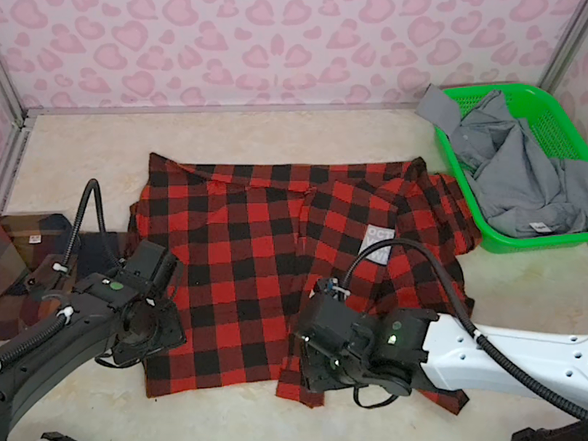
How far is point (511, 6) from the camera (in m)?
1.071
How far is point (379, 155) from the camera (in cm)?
114.5
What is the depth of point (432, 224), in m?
1.024
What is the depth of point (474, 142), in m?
1.114
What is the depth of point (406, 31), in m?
1.120
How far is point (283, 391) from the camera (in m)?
0.843
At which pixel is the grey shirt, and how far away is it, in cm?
(527, 190), 104.0 cm
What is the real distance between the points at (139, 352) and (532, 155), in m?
0.810
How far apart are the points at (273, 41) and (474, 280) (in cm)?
59.8
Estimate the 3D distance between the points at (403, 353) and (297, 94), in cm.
76.3
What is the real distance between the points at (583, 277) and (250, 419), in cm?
63.8
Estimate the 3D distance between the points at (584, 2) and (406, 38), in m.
0.333
